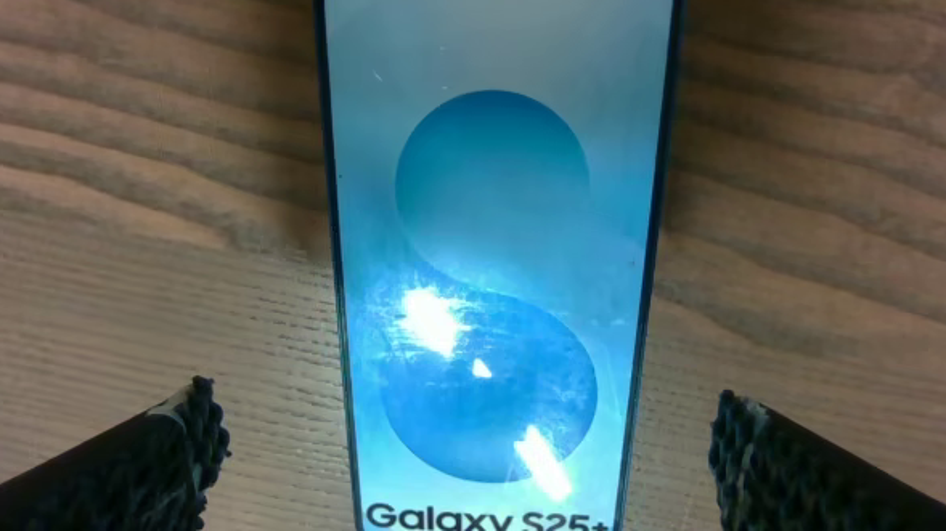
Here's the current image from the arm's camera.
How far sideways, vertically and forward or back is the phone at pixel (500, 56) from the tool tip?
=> right 0.007m, up 0.059m, forward 0.043m
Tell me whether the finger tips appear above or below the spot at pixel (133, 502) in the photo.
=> above
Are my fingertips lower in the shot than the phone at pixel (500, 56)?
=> yes
